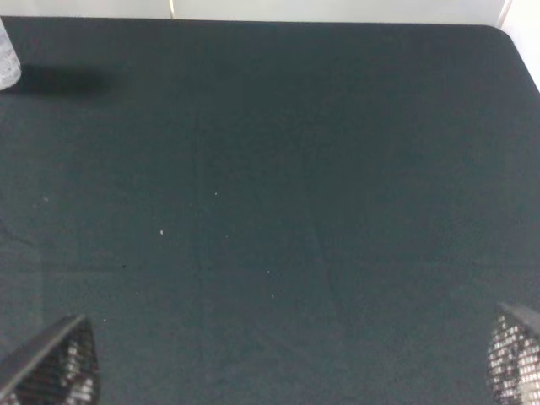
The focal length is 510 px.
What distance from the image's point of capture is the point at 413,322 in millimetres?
402

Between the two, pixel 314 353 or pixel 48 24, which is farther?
pixel 48 24

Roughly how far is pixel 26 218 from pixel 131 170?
9.7cm

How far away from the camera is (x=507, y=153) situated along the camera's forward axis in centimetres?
51.5

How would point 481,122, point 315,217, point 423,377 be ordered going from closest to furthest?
point 423,377, point 315,217, point 481,122

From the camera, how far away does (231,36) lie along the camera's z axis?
605mm

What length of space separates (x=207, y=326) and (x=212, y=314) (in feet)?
0.033

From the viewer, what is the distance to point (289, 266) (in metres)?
0.426

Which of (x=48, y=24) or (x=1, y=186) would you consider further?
(x=48, y=24)

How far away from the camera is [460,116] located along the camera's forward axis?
54.5 centimetres

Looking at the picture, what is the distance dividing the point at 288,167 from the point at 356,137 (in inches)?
3.20

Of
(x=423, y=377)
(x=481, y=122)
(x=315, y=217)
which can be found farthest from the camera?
(x=481, y=122)

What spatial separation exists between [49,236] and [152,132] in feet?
0.466

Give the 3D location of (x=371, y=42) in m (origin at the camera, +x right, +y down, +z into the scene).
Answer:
(0.118, -0.190, 0.613)

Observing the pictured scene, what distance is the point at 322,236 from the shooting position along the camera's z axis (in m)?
0.445

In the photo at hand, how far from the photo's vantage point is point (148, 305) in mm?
398

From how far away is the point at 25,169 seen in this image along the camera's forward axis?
1.552 feet

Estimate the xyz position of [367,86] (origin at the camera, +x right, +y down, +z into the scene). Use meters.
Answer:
(0.105, -0.128, 0.567)

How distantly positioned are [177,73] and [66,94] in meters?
0.116

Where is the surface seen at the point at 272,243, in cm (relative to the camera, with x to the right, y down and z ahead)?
(0.1, 3.4, 43.8)

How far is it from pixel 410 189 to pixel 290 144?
12.3 cm

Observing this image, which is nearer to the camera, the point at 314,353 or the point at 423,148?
the point at 314,353

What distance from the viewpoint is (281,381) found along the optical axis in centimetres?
36.8
